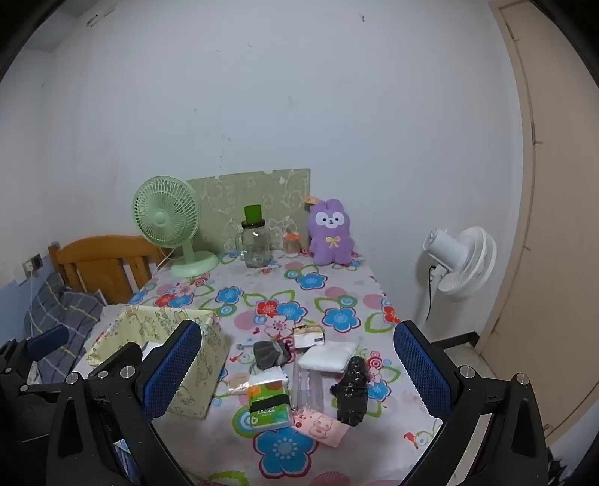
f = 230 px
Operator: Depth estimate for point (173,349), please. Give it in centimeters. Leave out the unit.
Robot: 7.9
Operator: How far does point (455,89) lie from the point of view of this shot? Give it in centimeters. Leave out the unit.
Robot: 57.6
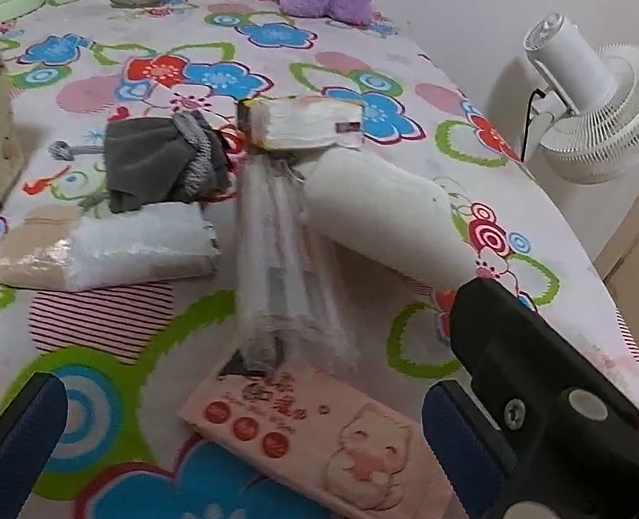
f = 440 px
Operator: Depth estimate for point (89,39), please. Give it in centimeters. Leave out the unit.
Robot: 34.4
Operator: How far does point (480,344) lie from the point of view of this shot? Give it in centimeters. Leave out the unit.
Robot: 8.9
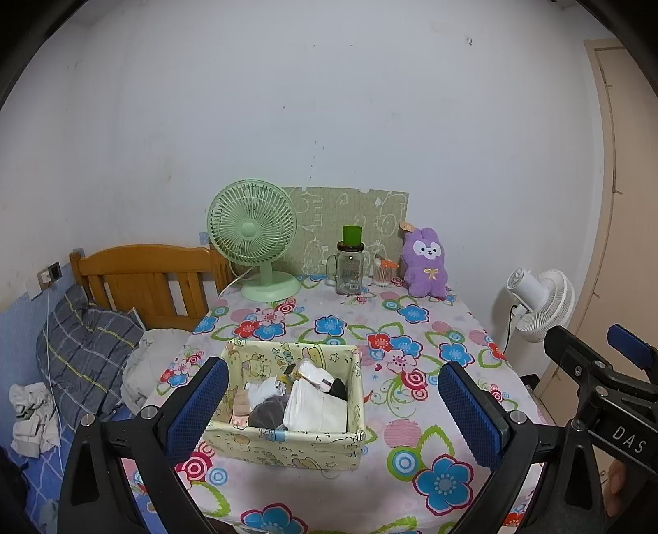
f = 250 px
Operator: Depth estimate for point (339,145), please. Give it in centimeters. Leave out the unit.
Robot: 66.3
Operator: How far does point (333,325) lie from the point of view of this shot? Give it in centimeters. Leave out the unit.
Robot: 57.8
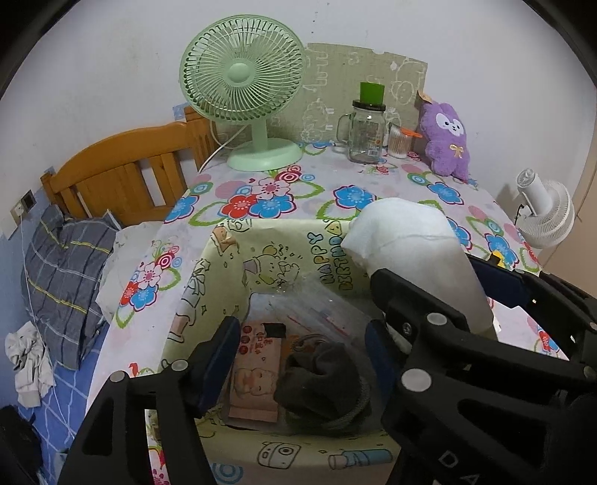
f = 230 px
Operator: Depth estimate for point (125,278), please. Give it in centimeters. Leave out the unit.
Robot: 34.8
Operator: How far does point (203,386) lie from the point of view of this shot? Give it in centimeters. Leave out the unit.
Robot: 6.3
